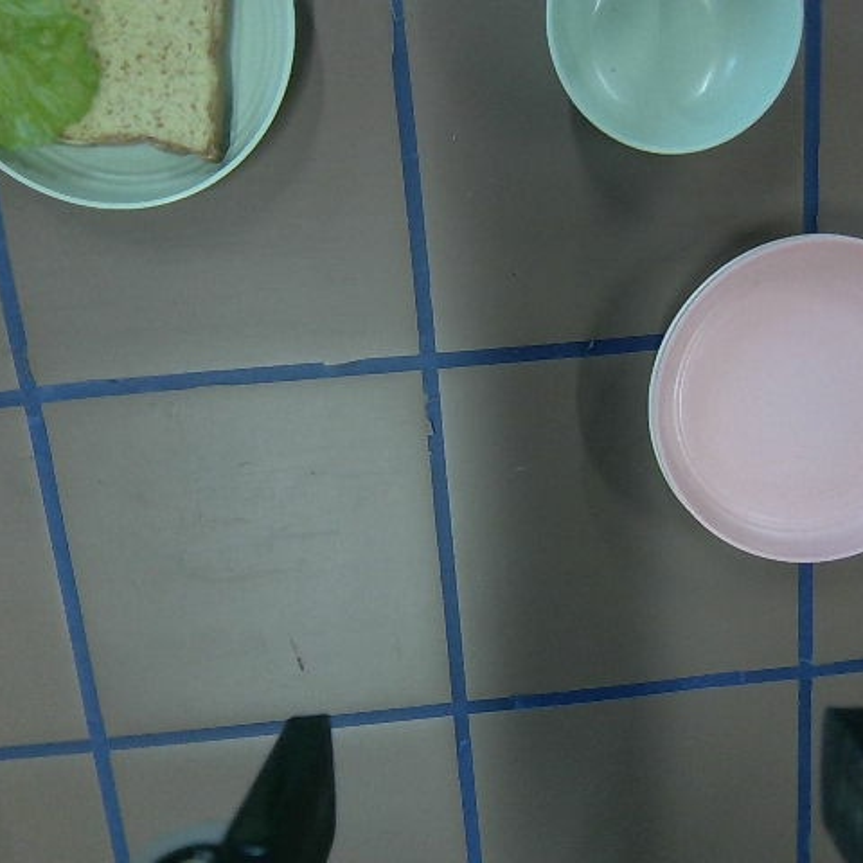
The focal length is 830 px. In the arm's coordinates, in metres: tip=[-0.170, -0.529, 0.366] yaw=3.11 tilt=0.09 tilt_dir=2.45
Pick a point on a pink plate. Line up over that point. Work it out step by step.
Pink plate: pixel (813, 400)
Where the gripper would land: (488, 427)
Error right in the picture ≈ 0.207 m
Error up in the picture ≈ 0.012 m
Picture right, in the arm's axes = (cos(yaw), sin(yaw)) = (cos(3.11), sin(3.11)) = (-1.000, 0.032)
Picture up, in the arm's axes = (-sin(yaw), cos(yaw)) = (-0.032, -1.000)
Move = error right × picture right + error up × picture up = 0.207 × (-1.000, 0.032) + 0.012 × (-0.032, -1.000) = (-0.207, -0.005) m
Target = tip + move = (-0.170, -0.529) + (-0.207, -0.005) = (-0.377, -0.534) m
Distance to move = √((-0.207)² + (-0.005)²) = 0.207 m
Already lined up (within 0.02 m)? 0.207 ≥ 0.02, so no
